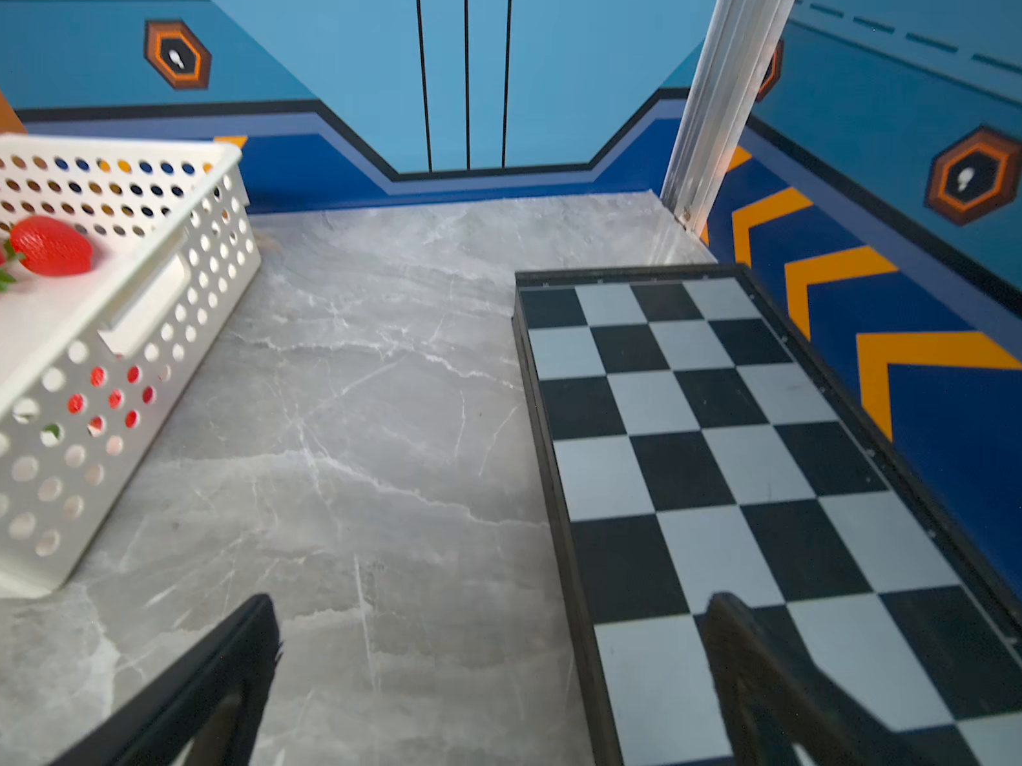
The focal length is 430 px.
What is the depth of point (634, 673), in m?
0.140
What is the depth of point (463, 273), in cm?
34.2
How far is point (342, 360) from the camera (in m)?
0.278
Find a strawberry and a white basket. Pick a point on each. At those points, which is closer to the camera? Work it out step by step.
Strawberry: at (53, 250), depth ≈ 31.1 cm
White basket: at (2, 487), depth ≈ 15.8 cm
Compare the depths: 15.8 < 31.1
Answer: white basket
